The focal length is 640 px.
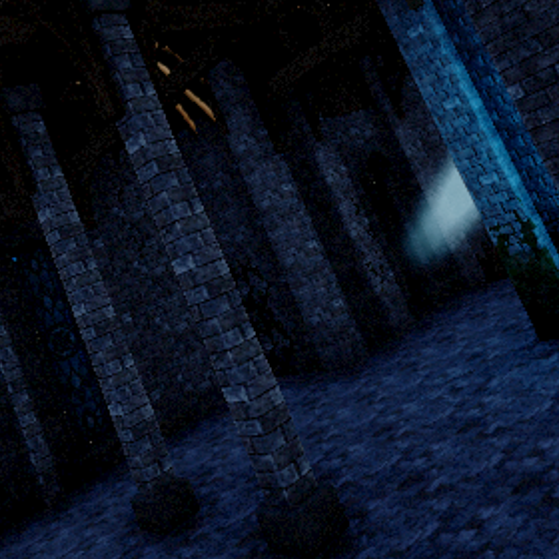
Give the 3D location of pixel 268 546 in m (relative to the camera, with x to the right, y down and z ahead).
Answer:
(-0.21, 3.03, 8.18)

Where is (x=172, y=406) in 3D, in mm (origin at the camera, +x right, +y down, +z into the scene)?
(-2681, 2990, 16042)

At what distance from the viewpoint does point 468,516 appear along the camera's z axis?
751 centimetres

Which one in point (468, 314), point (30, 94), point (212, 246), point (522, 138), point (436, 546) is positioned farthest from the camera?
point (468, 314)

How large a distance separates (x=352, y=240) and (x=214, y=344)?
373 inches

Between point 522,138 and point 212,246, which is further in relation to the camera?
point 522,138

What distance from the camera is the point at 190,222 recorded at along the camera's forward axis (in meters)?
7.72

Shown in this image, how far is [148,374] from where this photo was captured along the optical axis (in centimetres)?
1569

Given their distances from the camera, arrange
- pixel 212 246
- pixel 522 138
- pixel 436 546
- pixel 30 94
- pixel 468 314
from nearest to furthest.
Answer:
pixel 436 546
pixel 212 246
pixel 30 94
pixel 522 138
pixel 468 314

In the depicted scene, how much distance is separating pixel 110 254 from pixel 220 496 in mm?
7154

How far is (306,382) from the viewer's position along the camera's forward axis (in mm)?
16033

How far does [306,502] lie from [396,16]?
28.3 ft

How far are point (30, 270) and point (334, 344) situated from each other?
7.34 metres

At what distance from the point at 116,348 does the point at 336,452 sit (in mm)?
3743

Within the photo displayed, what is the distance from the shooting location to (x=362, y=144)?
18.5 m

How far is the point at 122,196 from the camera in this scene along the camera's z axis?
53.4 ft

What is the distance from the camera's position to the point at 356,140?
1840 cm

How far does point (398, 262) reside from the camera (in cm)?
1817

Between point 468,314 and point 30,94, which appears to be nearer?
point 30,94

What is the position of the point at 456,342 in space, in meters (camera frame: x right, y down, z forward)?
(3.54, 1.17, 14.51)

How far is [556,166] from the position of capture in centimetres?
794

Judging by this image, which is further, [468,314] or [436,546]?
[468,314]

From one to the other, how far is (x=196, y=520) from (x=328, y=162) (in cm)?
982
